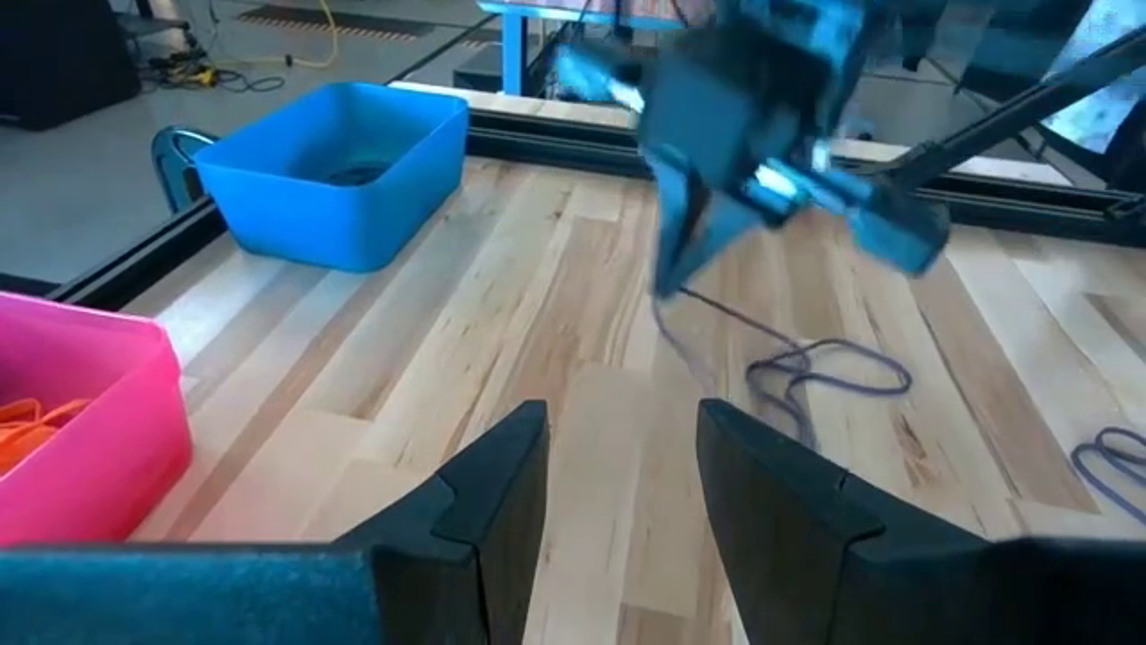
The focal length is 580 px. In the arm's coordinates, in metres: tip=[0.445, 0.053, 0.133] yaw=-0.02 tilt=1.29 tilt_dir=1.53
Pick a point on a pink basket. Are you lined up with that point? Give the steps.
Pink basket: at (81, 491)
Where the gripper would land if lowered vertically: below the image
Offset right in the image ~ -0.183 m
Offset up in the image ~ 0.054 m
Image right, in the arm's axes = (cos(yaw), sin(yaw)) = (cos(-0.02), sin(-0.02)) = (1.000, -0.020)
Image up, in the arm's axes = (-sin(yaw), cos(yaw)) = (0.020, 1.000)
Move = offset right * image right + offset up * image up = -0.183 * (1.000, -0.020) + 0.054 * (0.020, 1.000) = (-0.182, 0.058) m
Goal = tip + move = (0.445, 0.053) + (-0.182, 0.058) = (0.263, 0.111) m
Length of the move = sqrt((-0.182)**2 + 0.058**2) = 0.191 m
Lined up (within 0.02 m)? 0.191 >= 0.02, so no
